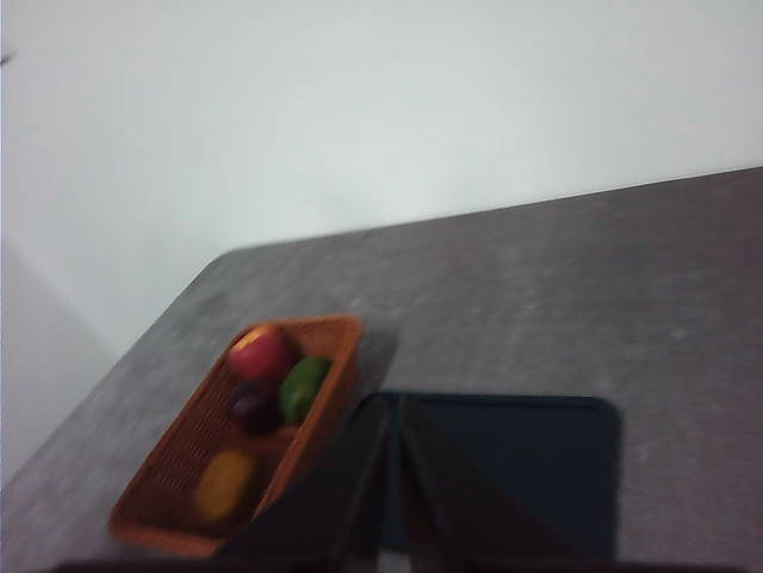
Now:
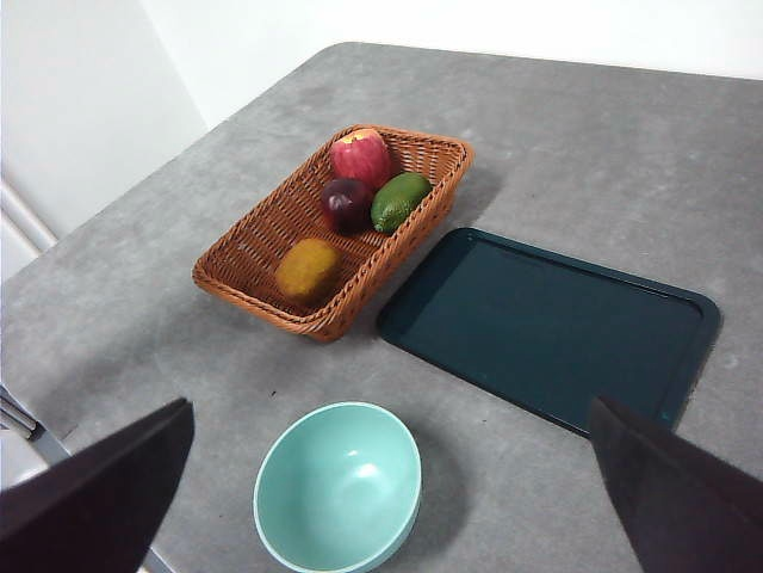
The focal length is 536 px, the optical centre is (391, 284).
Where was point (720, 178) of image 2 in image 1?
[575, 285]
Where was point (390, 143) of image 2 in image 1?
[286, 334]
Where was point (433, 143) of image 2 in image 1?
[323, 324]
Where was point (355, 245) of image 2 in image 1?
[271, 444]
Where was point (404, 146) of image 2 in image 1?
[299, 332]
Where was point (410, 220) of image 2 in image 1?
[317, 403]
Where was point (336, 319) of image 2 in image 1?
hidden
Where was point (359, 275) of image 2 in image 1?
[278, 475]
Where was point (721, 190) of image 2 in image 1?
[579, 295]
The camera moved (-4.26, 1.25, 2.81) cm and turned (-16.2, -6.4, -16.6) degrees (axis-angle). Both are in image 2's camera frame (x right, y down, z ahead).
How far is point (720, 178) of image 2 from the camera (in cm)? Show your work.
Same point in image 1: (575, 285)
Lens distortion: small
Corrected for the turn = (575, 285) rotated by (16.2, 6.4, 16.6) degrees = (664, 195)
Disparity in x = 664 - 720 = -56 px
Pixels from centre = 664 - 391 = 273 px
Depth = (focal length * move right - pixels from centre * move ahead) / disparity = (536 * (-4.26) - 273 * 2.81) / (-56) = (-2283.36 - 767.13) / (-56) = -3050.49 / (-56) = 54.5 cm
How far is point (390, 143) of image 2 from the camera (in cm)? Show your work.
Same point in image 1: (286, 334)
Lens distortion: small
Corrected for the turn = (286, 334) rotated by (16.2, 6.4, 16.6) degrees = (357, 160)
Disparity in x = 357 - 390 = -33 px
Pixels from centre = 357 - 391 = -34 px
Depth = (focal length * move right - pixels from centre * move ahead) / disparity = (536 * (-4.26) - (-34) * 2.81) / (-33) = (-2283.36 - (-95.54)) / (-33) = -2187.82 / (-33) = 66.3 cm
